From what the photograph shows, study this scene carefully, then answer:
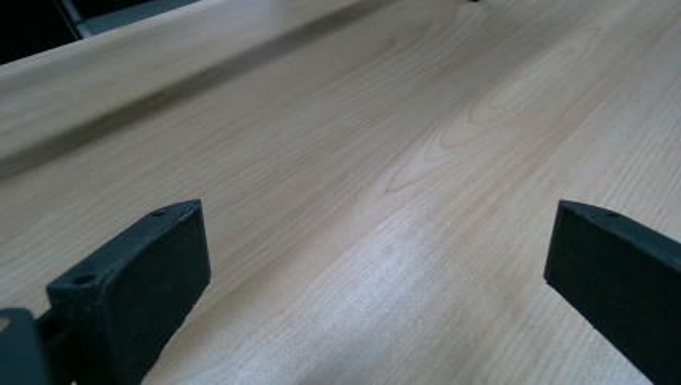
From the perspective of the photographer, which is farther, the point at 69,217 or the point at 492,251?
the point at 69,217

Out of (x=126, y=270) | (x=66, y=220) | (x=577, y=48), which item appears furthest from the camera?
(x=577, y=48)

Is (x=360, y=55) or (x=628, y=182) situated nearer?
(x=628, y=182)

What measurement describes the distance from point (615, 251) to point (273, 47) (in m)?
0.322

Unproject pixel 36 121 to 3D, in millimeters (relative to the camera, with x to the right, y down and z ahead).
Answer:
(-242, -57, 275)

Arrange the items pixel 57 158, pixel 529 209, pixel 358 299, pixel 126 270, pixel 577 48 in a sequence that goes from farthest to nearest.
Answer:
pixel 577 48 → pixel 57 158 → pixel 529 209 → pixel 358 299 → pixel 126 270

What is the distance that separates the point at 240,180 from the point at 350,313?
0.101 m

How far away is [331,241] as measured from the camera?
6.08 inches

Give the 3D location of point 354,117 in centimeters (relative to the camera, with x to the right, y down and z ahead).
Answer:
(0.8, -4.8, 22.4)

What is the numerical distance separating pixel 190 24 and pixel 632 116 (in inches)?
17.02

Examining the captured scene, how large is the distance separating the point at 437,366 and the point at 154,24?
0.487 meters

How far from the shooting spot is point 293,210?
0.171 m

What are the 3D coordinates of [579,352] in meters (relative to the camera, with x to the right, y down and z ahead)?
(0.076, 0.051, 0.110)

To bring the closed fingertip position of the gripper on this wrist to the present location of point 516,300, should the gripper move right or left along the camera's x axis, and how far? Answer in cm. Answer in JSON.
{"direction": "right", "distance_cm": 5.4}

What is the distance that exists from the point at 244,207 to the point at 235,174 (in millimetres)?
29

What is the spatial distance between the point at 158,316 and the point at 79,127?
255 mm

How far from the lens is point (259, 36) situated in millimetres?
357

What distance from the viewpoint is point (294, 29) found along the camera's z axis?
357 mm

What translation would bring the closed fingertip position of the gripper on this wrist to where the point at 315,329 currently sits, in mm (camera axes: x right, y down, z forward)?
(-19, 42, 13)

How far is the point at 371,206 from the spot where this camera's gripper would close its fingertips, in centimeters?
5.4

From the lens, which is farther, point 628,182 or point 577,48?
point 577,48

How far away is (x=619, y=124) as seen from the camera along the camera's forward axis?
7.41 inches

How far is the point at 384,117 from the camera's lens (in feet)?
0.722

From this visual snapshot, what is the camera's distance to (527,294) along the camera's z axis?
12.6 cm

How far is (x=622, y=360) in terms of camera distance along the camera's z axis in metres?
0.108

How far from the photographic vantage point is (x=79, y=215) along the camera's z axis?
7.37 inches

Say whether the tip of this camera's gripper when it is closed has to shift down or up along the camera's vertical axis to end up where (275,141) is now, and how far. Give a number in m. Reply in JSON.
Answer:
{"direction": "up", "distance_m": 0.039}
